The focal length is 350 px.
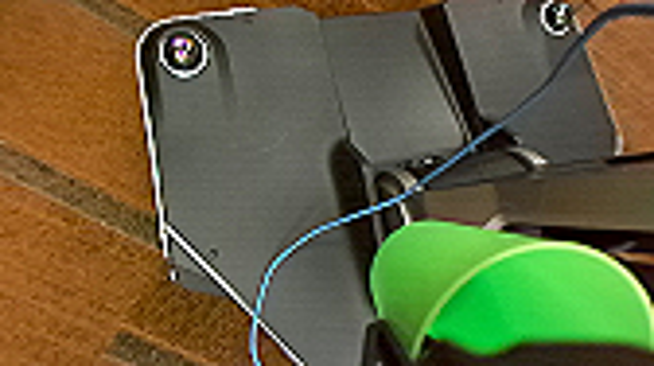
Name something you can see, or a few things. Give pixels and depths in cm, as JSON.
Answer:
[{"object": "small bright green bowl", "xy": [508, 293], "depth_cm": 15.5}]

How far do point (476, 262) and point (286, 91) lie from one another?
371 millimetres

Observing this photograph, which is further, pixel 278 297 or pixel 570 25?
pixel 570 25

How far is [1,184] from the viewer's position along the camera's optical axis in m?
0.594

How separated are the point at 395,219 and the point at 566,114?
0.353 m

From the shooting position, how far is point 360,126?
0.464 metres

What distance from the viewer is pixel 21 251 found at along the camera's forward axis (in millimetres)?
597

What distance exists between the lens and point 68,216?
61.4 cm

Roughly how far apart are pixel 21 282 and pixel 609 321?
78.5cm

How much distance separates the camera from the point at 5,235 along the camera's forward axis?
1.945 ft

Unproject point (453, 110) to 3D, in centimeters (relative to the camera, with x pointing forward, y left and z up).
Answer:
(51.4, -18.4, 10.5)

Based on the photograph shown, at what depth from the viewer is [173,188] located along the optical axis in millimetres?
385

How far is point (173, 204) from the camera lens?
0.381 m

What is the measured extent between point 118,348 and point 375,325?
0.676m

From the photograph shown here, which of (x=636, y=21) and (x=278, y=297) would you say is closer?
(x=278, y=297)

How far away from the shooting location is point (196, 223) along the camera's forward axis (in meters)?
0.381

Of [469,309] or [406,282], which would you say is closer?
[406,282]

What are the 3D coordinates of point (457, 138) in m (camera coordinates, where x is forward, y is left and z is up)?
(0.503, -0.186, 0.064)
